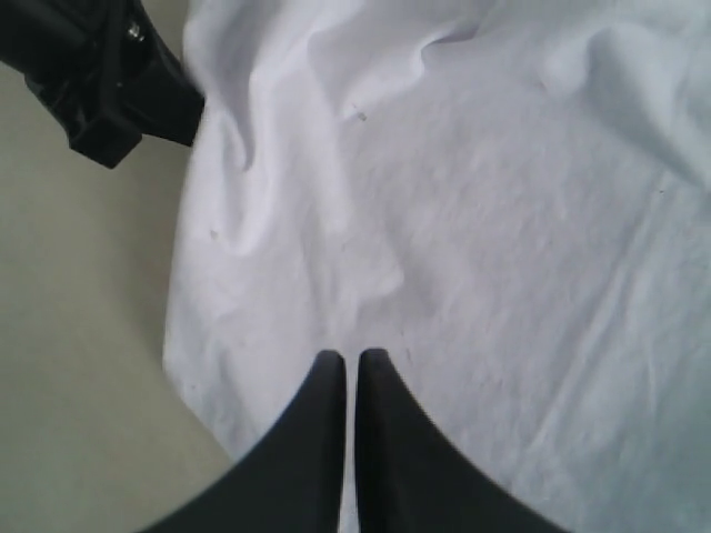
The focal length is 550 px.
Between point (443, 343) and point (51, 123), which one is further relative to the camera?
point (51, 123)

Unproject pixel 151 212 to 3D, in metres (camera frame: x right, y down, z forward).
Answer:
(-0.126, -0.019, 0.343)

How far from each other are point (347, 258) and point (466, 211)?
6.3 centimetres

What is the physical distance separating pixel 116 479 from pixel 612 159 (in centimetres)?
30.5

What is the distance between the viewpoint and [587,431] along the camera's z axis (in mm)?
220

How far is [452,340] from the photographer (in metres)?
0.25

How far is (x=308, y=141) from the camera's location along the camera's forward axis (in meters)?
0.30

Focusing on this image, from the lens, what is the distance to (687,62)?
9.29 inches

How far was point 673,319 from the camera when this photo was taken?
0.22 metres

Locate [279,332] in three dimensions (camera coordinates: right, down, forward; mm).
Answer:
(-38, 45, 277)

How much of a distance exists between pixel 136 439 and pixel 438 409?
175 millimetres

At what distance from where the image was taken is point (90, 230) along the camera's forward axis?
1.181 feet

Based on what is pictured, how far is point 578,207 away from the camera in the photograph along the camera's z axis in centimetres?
24.0

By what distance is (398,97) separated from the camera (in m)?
0.29

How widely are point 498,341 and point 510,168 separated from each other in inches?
3.16

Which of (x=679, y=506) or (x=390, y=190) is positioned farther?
(x=390, y=190)

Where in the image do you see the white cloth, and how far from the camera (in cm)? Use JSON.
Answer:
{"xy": [501, 222], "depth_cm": 25.2}

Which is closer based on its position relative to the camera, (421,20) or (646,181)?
(646,181)
